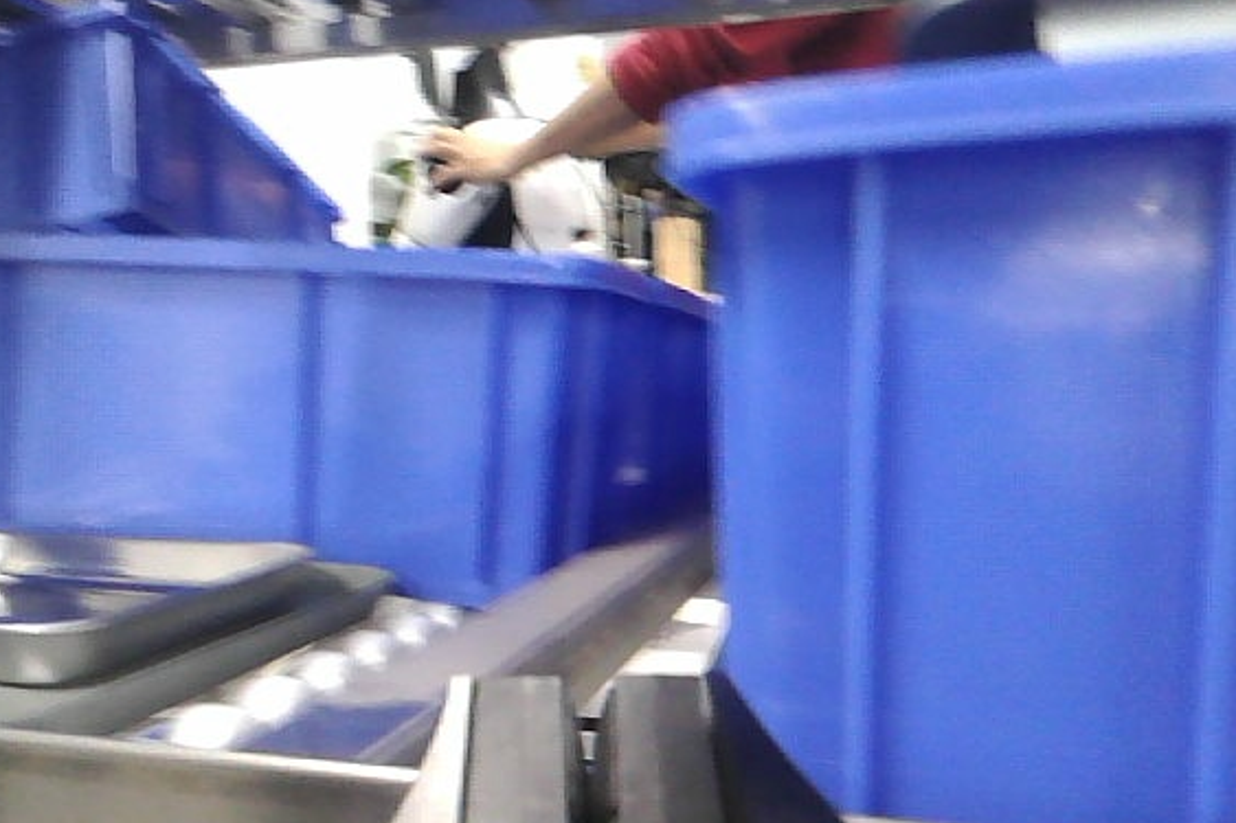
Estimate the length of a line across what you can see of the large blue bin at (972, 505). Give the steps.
Actual size ≈ 15.8 cm
Edge pixels: (972, 64), (972, 821)
Apparent size = 821 - 64 = 757 px
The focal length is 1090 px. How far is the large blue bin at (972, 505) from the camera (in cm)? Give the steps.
Distance from the camera = focal length × actual size / apparent size = 1090 × 15.8 / 757 = 22.8 cm
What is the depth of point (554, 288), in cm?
52.4
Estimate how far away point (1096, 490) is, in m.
0.224
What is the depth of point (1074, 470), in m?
0.225
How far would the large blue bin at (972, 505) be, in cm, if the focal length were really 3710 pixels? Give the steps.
Distance from the camera = focal length × actual size / apparent size = 3710 × 15.8 / 757 = 77.4 cm
